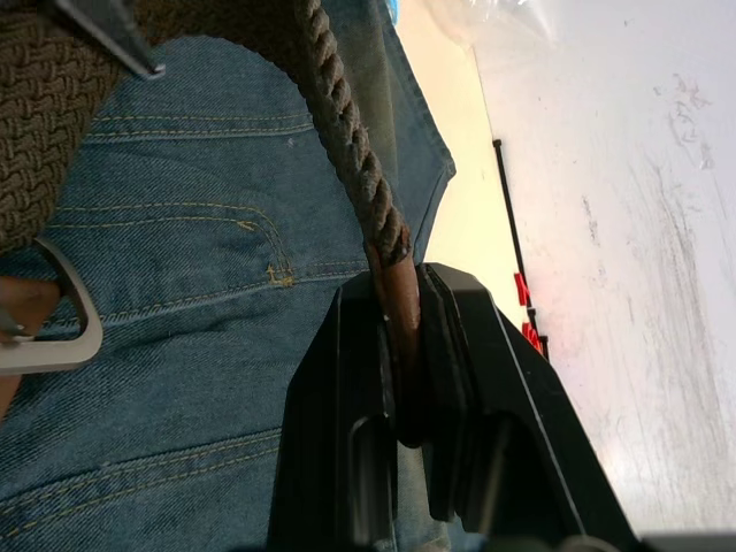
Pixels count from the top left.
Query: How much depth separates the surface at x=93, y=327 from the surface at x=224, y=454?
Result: 5.9 cm.
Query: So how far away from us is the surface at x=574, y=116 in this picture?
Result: 58.6 cm.
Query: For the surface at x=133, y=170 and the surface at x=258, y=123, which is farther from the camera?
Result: The surface at x=258, y=123.
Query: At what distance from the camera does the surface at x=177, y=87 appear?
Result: 21.4 cm.
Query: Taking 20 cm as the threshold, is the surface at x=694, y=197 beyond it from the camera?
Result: Yes.
